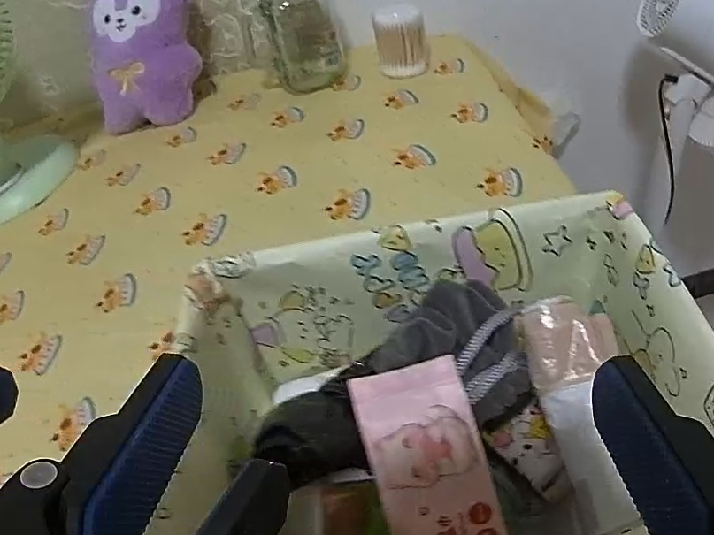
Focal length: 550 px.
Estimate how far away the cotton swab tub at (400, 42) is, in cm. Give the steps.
Physical span ≈ 8.1 cm
Edge pixels: (396, 5), (407, 77)
Span in pixels = √((407 - 396)² + (77 - 5)²) = 73 px
Distance = focal length · physical span / span in pixels = 550 · 8.1 / 73 = 61.0 cm
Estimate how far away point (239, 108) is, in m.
0.585
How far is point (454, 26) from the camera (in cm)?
68.7
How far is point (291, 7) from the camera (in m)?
0.533
